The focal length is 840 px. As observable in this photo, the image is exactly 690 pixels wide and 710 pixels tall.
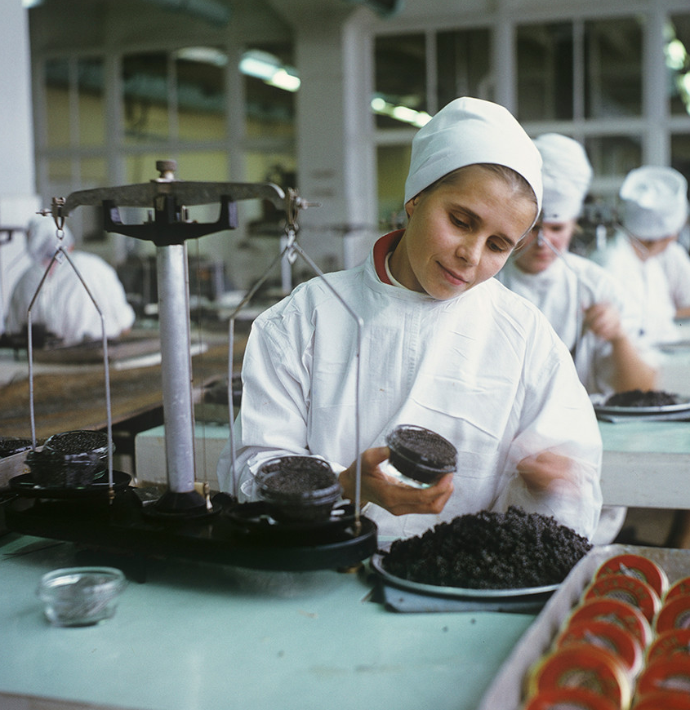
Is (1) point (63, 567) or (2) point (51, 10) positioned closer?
(1) point (63, 567)

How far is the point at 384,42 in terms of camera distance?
8094mm

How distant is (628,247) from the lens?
4025 millimetres

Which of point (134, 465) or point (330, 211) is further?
point (330, 211)

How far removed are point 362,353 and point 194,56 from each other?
8.13 metres

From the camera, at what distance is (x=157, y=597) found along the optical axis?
101 centimetres

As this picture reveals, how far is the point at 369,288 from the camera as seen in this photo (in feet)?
4.61

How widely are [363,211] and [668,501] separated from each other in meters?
6.58

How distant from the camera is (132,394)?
8.42 ft

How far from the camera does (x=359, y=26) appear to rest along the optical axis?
798 centimetres

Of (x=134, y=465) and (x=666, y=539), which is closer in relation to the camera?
(x=134, y=465)

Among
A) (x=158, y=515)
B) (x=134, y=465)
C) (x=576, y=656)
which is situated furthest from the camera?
(x=134, y=465)

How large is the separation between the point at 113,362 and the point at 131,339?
398 mm

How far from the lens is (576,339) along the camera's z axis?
2.58 meters

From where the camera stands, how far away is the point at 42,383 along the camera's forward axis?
2.73m

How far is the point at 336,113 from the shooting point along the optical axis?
8.00 meters

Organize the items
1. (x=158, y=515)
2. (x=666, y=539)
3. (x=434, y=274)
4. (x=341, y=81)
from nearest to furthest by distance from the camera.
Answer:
(x=158, y=515), (x=434, y=274), (x=666, y=539), (x=341, y=81)

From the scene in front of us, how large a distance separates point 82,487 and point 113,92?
338 inches

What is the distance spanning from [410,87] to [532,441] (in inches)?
284

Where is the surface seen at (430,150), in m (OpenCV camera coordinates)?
(0.13, -0.31, 1.27)

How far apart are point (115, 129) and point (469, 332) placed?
27.4ft

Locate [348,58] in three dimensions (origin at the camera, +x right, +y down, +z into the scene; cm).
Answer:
(3, -279, 790)

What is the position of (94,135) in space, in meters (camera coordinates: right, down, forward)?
(-2.73, -2.39, 9.12)
